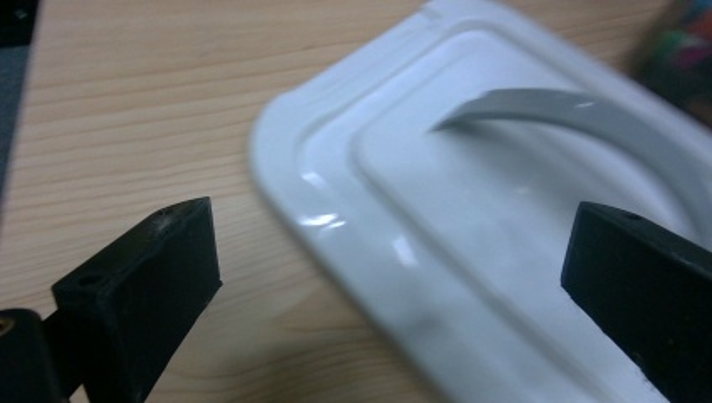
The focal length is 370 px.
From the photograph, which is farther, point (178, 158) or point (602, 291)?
point (178, 158)

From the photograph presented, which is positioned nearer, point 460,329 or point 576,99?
point 460,329

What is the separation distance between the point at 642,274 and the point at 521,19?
0.599ft

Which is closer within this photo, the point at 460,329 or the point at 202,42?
the point at 460,329

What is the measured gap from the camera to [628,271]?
0.07 m

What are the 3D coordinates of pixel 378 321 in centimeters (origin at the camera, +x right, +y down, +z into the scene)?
(0.8, 4.3, 13.0)

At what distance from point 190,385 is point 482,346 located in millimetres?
102

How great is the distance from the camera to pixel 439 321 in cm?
13.1

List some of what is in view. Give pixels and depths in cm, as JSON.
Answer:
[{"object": "handle", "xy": [580, 115], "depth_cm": 17.1}]

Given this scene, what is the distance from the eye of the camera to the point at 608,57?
203 mm

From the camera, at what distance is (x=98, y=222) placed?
0.481 ft

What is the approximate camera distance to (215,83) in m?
0.18

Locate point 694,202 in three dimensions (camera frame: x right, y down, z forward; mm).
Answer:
(148, 0, 158)

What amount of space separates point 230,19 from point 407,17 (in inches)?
3.83

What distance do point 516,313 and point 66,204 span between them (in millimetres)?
184

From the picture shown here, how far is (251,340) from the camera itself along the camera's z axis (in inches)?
5.16

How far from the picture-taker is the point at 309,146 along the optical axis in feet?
0.52

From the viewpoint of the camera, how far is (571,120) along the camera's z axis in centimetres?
16.9
